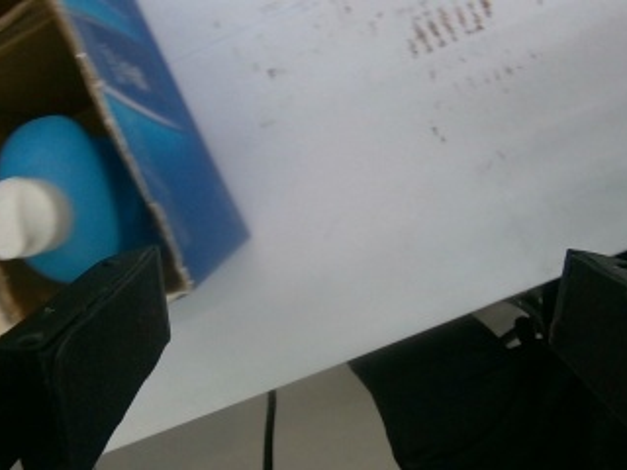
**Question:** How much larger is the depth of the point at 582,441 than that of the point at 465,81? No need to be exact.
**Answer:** About 10 centimeters

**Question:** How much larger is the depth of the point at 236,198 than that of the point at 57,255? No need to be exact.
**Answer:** About 17 centimeters

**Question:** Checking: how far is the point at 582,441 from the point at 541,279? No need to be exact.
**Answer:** About 21 centimeters

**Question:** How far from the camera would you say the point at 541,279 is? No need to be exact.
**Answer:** About 38 centimeters

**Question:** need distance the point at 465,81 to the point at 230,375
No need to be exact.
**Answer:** About 33 centimeters

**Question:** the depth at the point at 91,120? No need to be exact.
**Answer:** About 35 centimeters

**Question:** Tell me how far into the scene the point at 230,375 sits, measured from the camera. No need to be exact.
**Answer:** About 40 centimeters

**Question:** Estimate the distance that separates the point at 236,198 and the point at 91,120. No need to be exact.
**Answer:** About 13 centimeters

